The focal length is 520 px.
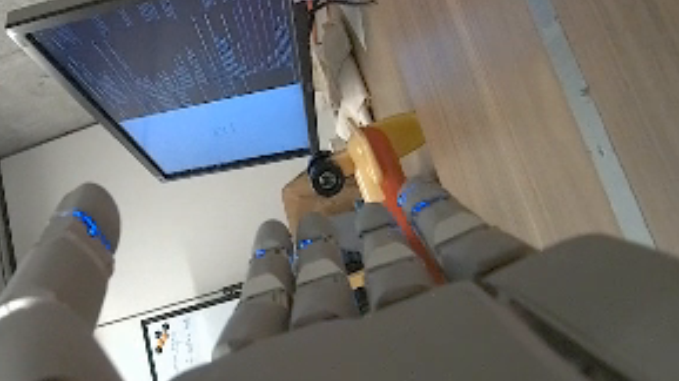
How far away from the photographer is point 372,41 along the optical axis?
2.419 feet

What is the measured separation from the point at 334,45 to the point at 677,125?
84.7 cm

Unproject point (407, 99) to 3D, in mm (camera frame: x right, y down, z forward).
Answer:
(71, -99, 667)

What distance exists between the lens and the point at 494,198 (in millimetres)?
413

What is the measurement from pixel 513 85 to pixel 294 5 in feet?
1.328

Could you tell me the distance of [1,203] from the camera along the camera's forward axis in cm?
216.7

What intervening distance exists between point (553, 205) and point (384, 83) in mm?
473

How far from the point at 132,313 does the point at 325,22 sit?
1.619 metres

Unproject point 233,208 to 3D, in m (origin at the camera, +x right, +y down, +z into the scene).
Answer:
(-0.471, 0.070, 2.247)

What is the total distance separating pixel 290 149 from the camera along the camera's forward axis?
3.536 feet

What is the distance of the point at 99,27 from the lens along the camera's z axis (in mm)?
605

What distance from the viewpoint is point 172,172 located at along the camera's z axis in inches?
41.91

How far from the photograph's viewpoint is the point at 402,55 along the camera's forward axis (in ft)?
1.755

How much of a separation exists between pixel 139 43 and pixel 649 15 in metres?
0.583

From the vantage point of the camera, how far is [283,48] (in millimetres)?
743

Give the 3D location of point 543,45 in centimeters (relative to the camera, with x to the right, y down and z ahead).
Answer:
(9.1, -6.3, 28.5)

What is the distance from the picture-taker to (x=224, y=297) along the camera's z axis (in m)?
2.025
